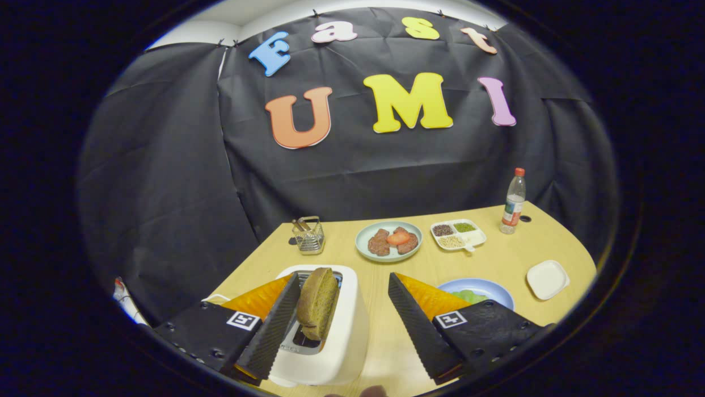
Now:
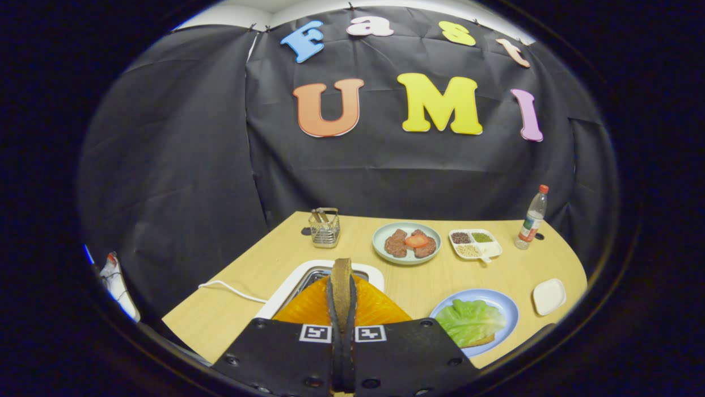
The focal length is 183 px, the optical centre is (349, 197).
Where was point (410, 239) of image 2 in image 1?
[392, 237]
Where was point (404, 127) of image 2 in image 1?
[375, 129]
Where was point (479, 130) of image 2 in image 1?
[450, 123]
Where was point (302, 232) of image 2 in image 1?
[289, 242]
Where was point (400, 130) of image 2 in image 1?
[371, 132]
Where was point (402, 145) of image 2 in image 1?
[376, 147]
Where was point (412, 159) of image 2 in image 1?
[385, 160]
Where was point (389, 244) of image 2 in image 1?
[372, 244]
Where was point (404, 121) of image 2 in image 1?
[375, 123]
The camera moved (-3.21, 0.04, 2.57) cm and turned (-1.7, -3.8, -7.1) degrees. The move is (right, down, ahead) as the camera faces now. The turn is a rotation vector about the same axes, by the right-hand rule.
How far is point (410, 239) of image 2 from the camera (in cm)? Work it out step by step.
In image 1: (392, 237)
Lens distortion: too large to triangulate
Estimated depth ≈ 51.8 cm
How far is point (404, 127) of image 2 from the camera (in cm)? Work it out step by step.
In image 1: (375, 129)
Lens distortion: too large to triangulate
Estimated depth ≈ 68.4 cm
